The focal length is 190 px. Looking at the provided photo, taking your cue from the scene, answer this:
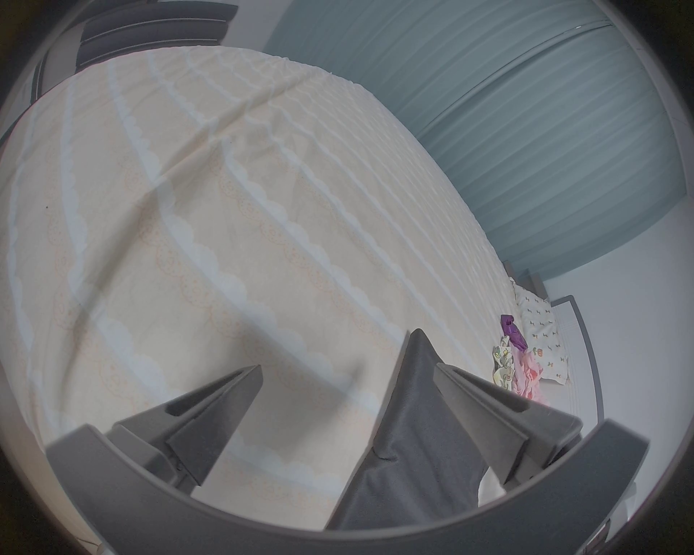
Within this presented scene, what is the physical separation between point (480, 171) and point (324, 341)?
153.3cm

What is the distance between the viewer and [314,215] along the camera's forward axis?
0.612 feet

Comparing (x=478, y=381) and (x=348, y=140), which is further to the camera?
(x=348, y=140)

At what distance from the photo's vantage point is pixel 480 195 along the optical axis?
1.133m

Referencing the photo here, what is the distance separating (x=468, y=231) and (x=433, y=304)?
22.84 inches

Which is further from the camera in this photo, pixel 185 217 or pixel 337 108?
pixel 337 108

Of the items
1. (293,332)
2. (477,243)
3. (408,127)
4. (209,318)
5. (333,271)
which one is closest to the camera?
(209,318)

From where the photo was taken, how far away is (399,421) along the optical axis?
13.8 centimetres

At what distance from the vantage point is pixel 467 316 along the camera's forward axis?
1.112 feet

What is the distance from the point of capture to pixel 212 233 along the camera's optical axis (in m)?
0.119

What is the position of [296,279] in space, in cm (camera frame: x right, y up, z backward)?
(-4.1, -0.2, -15.0)

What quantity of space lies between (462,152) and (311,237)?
144.6 cm

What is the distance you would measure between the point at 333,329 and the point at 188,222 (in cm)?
14.2

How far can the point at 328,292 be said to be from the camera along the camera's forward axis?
16.4 cm

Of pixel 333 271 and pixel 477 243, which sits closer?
pixel 333 271

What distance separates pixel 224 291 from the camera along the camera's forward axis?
0.113 meters

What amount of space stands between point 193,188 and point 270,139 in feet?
0.407

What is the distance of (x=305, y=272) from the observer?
0.157 m

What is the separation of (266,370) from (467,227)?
32.86 inches

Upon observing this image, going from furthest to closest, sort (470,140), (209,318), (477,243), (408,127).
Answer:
(408,127)
(470,140)
(477,243)
(209,318)

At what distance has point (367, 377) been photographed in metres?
0.155

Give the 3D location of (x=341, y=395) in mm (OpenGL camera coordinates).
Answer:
(-4, -94, -134)

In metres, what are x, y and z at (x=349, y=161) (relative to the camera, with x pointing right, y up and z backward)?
(0.005, 0.191, -0.278)
